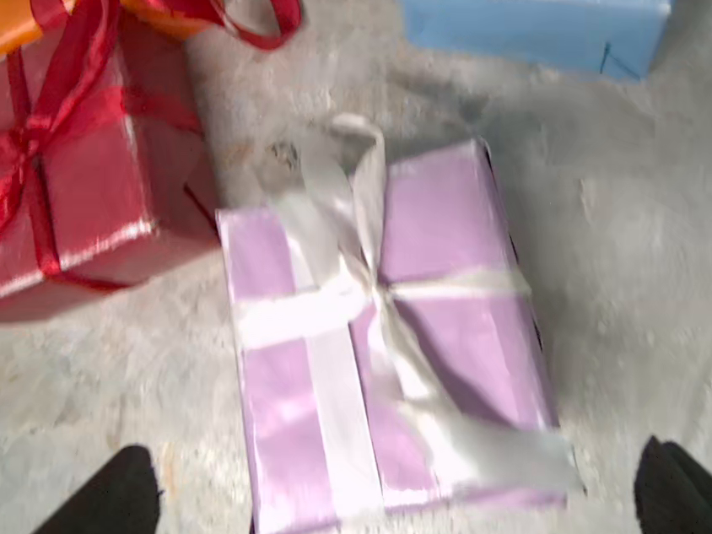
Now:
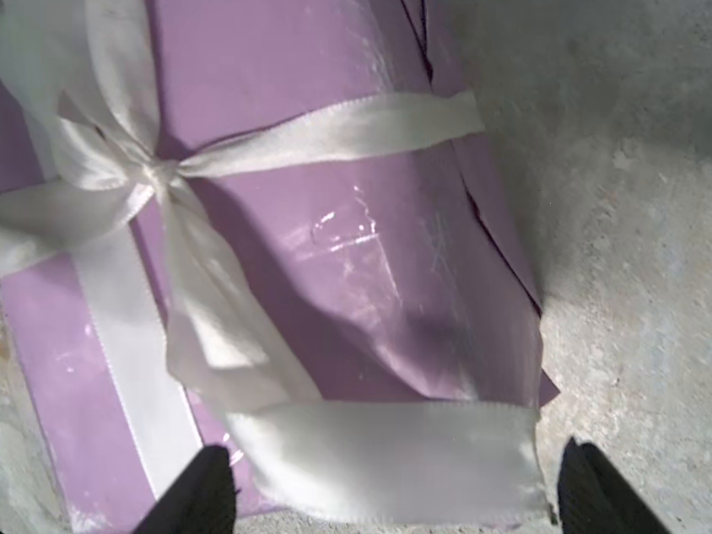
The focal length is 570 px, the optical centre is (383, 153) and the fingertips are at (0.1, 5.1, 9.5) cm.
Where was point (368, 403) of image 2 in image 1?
[488, 426]
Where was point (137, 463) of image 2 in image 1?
[326, 474]
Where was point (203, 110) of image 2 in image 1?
[403, 263]
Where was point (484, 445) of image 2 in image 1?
[551, 452]
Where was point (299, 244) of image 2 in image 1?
[450, 337]
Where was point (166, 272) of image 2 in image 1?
[370, 348]
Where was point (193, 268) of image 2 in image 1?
[401, 342]
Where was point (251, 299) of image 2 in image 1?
[427, 363]
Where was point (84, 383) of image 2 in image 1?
[294, 420]
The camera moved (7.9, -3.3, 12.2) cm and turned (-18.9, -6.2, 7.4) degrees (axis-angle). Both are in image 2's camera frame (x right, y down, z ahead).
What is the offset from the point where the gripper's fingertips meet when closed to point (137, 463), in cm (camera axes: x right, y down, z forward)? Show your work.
Same point in image 1: (326, 474)
Lens distortion: small
Without the rotation = (326, 474) rotated by (18.9, 6.2, -7.4) degrees = (417, 259)
Shift in x = 417 − 137 = 280 px
Pixels from centre = 417 − 383 = 34 px
Depth = (focal length × move right − pixels from centre × move ahead) ÷ shift = (570 × 7.9 − 34 × 12.2) ÷ 280 = (4503 − 414.8) ÷ 280 = 4088.2 ÷ 280 = 14.6 cm
Right of the camera ≈ -6.3 cm
Down from the camera ≈ 7.5 cm
From the fingertips = (right, down, depth) − fingertips = (-6.3, 7.5, 14.6) − (0.1, 5.1, 9.5) = (-6.4, 2.4, 5.1) cm
Would the fingertips close on that exact spot? no
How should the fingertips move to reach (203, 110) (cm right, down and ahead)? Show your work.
Same point in image 1: (403, 263)
Lens distortion: small
Without the rotation = (403, 263) rotated by (18.9, 6.2, -7.4) degrees = (467, 66)
Shift in x = 467 − 203 = 264 px
Pixels from centre = 467 − 383 = 84 px
Depth = (focal length × move right − pixels from centre × move ahead) ÷ shift = (570 × 7.9 − 84 × 12.2) ÷ 264 = (4503 − 1024.8) ÷ 264 = 3478.2 ÷ 264 = 13.2 cm
Right of the camera = (x − centre x) × depth ÷ focal length = (203 − 383) × 13.2 ÷ 570 = -4.2 cm
Down from the camera = (y − centre y) × depth ÷ focal length = (110 − 153) × 13.2 ÷ 570 = -1.0 cm
From the fingertips = (right, down, depth) − fingertips = (-4.2, -1.0, 13.2) − (0.1, 5.1, 9.5) = (-4.3, -6.1, 3.7) cm
Would the fingertips close on that exact spot? no
